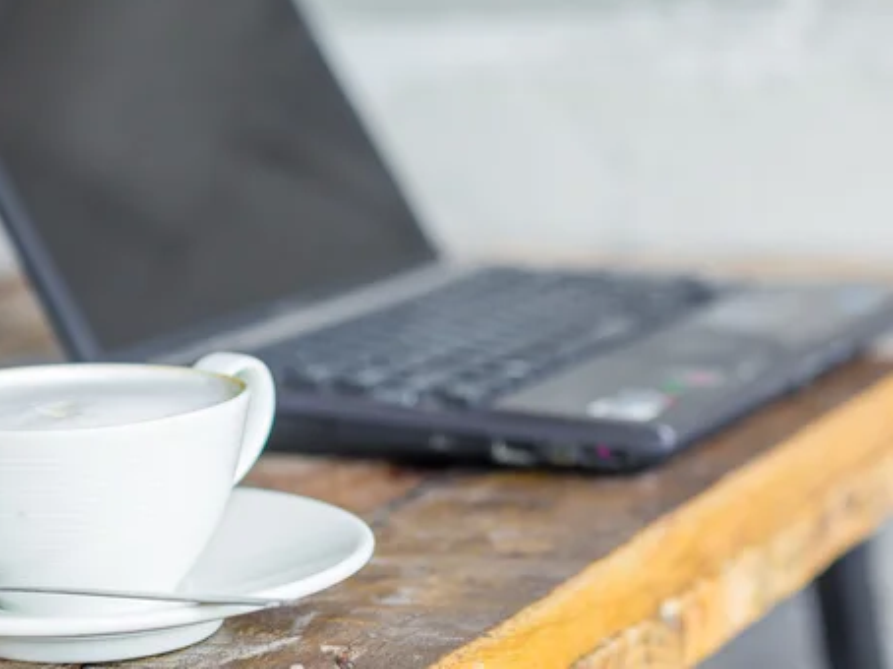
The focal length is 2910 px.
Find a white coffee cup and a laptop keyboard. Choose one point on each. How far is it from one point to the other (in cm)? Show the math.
White coffee cup: at (91, 475), depth ≈ 78.3 cm
Laptop keyboard: at (480, 335), depth ≈ 112.1 cm
Difference in the image plane ≈ 12.9 cm
Depth difference = 112.1 - 78.3 = 33.8 cm
Total distance = √(difference in the image plane² + depth difference²) = √(12.9² + 33.8²) = 36.2 cm
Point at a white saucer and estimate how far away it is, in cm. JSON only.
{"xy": [229, 563], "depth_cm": 84.1}
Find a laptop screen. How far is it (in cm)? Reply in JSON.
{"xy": [162, 128], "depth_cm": 120.1}
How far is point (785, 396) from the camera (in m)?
1.103
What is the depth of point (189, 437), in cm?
79.2
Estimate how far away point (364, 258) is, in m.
1.283
